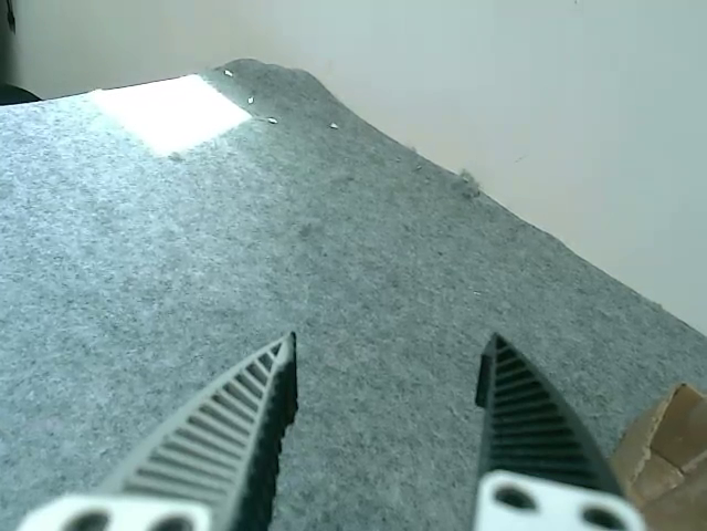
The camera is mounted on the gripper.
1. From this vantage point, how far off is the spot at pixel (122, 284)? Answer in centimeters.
31.0
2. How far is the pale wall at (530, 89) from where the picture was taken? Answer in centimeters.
47.2
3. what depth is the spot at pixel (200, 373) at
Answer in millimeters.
284
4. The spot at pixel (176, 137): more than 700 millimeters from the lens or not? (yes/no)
No
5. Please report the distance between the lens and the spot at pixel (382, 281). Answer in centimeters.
37.8
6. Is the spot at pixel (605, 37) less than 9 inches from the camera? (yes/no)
No
